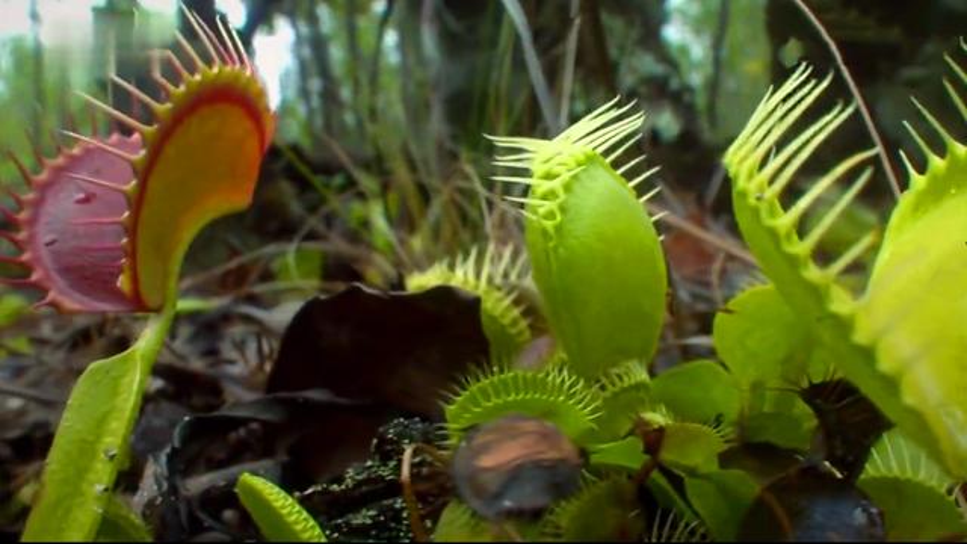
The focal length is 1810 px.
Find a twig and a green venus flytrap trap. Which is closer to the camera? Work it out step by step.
Twig: at (701, 234), depth ≈ 34.5 cm
Green venus flytrap trap: at (593, 241), depth ≈ 18.9 cm
Compare the depths: 18.9 < 34.5
Answer: green venus flytrap trap
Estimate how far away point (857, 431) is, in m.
0.175
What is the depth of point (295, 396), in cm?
22.2
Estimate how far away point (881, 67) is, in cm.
33.9
